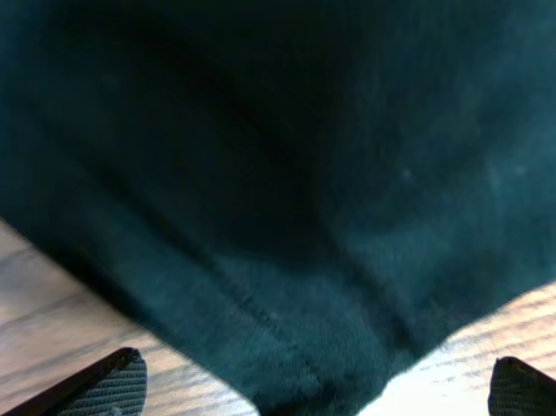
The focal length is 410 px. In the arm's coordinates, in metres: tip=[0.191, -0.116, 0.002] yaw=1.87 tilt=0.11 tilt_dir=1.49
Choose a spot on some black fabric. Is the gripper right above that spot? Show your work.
Black fabric: pixel (310, 171)
Spot straight below the gripper: (312, 327)
Gap right in the image ≈ 0.000 m
Gap up in the image ≈ 0.043 m
Image right, in the arm's axes = (cos(yaw), sin(yaw)) = (cos(1.87), sin(1.87)) = (-0.295, 0.956)
Image up, in the arm's axes = (-sin(yaw), cos(yaw)) = (-0.956, -0.295)
Move = gap right × image right + gap up × image up = 0.000 × (-0.295, 0.956) + 0.043 × (-0.956, -0.295) = (-0.041, -0.013) m
Goal = tip + move = (0.191, -0.116) + (-0.041, -0.013) = (0.150, -0.129) m
Distance to move = √((-0.041)² + (-0.013)²) = 0.043 m
Lined up (within 0.02 m)? 0.043 ≥ 0.02, so no
